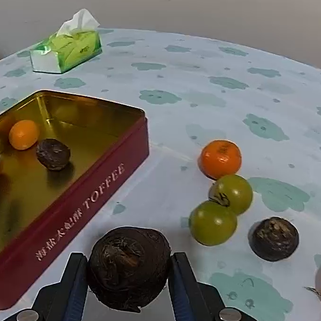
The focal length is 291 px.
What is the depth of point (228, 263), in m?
0.214
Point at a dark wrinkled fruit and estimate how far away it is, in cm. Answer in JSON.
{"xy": [129, 267], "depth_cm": 10.9}
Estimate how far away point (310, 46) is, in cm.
61.6
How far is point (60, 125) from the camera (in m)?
0.379
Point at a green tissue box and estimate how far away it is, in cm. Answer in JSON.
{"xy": [66, 48], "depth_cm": 52.1}
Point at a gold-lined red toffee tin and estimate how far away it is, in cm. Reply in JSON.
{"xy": [81, 192], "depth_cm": 23.4}
